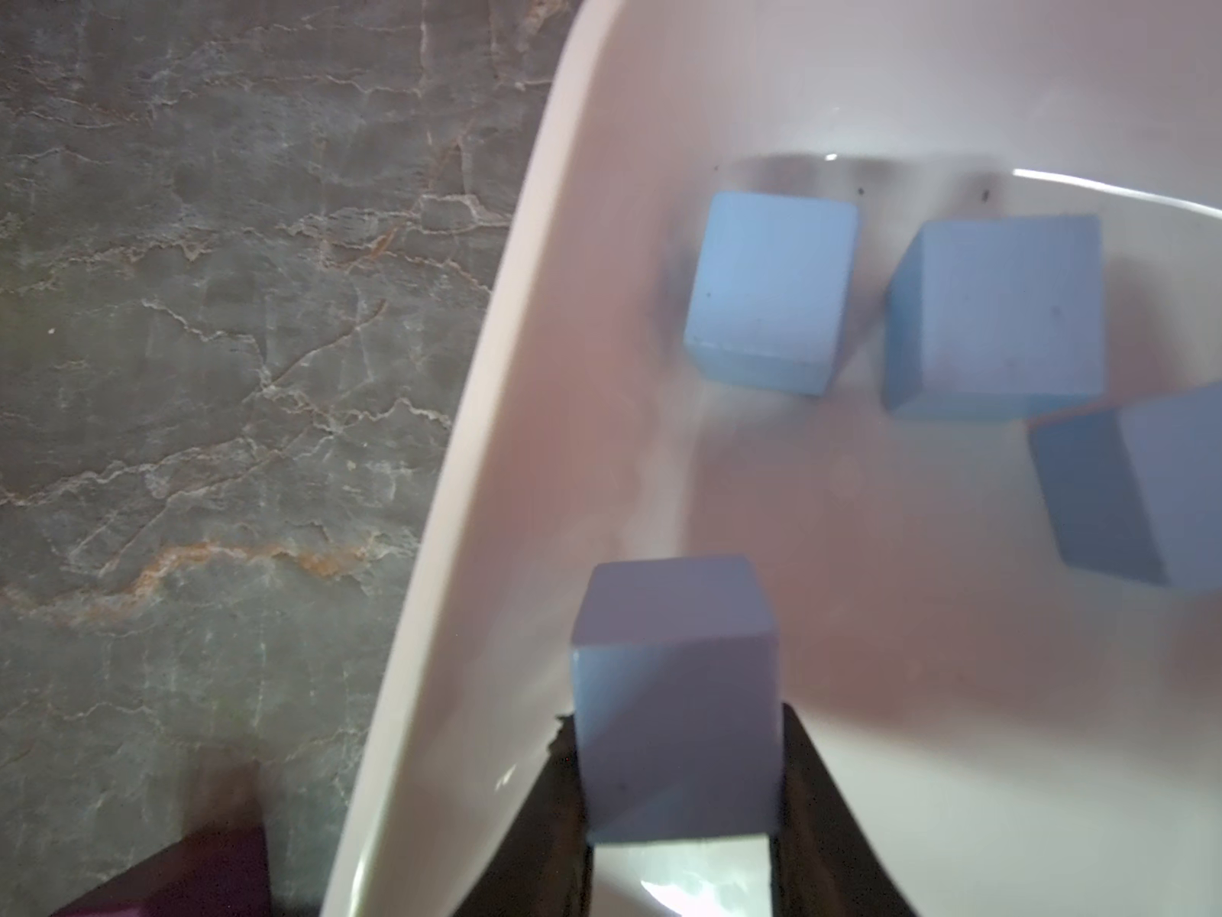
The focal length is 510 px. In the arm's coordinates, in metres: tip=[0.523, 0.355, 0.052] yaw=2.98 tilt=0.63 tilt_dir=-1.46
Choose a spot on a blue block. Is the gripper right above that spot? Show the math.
Blue block: at (676, 682)
Where the gripper would land: (676, 742)
Gap right in the picture ≈ 0.005 m
Gap up in the picture ≈ 0.017 m
Picture right, in the arm's axes = (cos(yaw), sin(yaw)) = (cos(2.98), sin(2.98)) = (-0.987, 0.161)
Picture up, in the arm's axes = (-sin(yaw), cos(yaw)) = (-0.161, -0.987)
Move = gap right * picture right + gap up * picture up = 0.005 * (-0.987, 0.161) + 0.017 * (-0.161, -0.987) = (-0.008, -0.016) m
New position = tip + move = (0.523, 0.355) + (-0.008, -0.016) = (0.515, 0.339) m
Length of the move = sqrt((-0.008)^2 + (-0.016)^2) = 0.018 m
Lined up (within 0.02 m)? 0.018 < 0.02, so yes
